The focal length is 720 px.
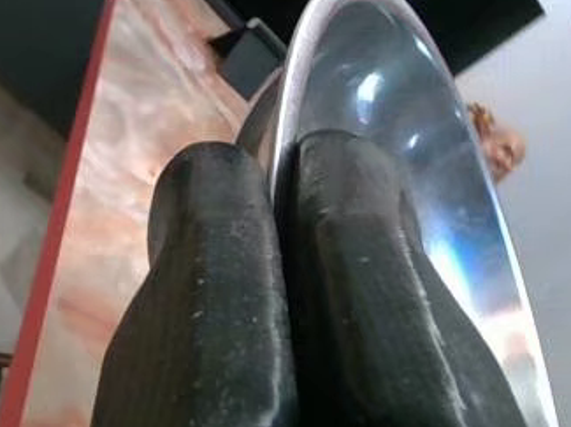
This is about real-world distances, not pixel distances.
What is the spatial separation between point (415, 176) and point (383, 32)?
52mm

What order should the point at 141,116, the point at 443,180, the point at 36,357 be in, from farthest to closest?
the point at 141,116, the point at 36,357, the point at 443,180

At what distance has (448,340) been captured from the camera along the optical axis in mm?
65

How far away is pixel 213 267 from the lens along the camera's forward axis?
2.60 inches

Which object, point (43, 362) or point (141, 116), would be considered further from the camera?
point (141, 116)

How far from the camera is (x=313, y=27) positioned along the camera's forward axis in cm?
12.2

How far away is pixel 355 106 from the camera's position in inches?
7.90

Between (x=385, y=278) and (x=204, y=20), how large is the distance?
2.778 ft

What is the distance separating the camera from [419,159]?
225 mm

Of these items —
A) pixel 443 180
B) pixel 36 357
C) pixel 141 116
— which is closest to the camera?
pixel 443 180

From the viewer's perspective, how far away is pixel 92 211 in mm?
380

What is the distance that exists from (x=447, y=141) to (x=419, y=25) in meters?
0.042

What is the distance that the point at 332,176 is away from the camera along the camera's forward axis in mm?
91

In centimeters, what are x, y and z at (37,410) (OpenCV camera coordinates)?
(-9.5, 7.5, 27.1)

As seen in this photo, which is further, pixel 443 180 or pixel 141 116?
pixel 141 116

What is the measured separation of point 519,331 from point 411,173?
0.063 meters

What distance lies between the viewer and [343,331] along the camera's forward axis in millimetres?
65

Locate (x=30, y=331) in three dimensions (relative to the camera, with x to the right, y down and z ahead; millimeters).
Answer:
(-109, 51, 299)

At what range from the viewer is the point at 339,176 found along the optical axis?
0.299 feet

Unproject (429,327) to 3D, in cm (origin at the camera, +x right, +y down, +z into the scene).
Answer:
(1.3, 1.0, 6.5)

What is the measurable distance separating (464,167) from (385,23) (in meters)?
0.064
